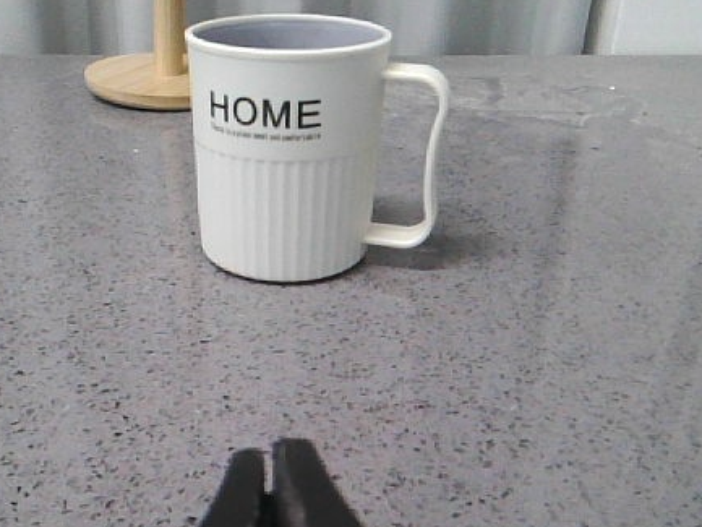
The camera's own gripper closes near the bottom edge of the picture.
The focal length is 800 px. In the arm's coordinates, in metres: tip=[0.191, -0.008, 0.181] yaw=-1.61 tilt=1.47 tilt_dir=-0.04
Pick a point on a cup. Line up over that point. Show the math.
Cup: pixel (287, 86)
Where the gripper would land: below the picture
Gap right in the picture ≈ 0.006 m
Gap up in the picture ≈ 0.208 m
Picture right, in the arm's axes = (cos(yaw), sin(yaw)) = (cos(-1.61), sin(-1.61)) = (-0.039, -0.999)
Picture up, in the arm's axes = (-sin(yaw), cos(yaw)) = (0.999, -0.039)
Move = gap right * picture right + gap up * picture up = 0.006 * (-0.039, -0.999) + 0.208 * (0.999, -0.039) = (0.208, -0.014) m
Target = tip + move = (0.191, -0.008) + (0.208, -0.014) = (0.399, -0.022) m
Distance to move = sqrt(0.208^2 + (-0.014)^2) = 0.208 m
Lined up before the move (within 0.02 m)? 0.208 >= 0.02, so no
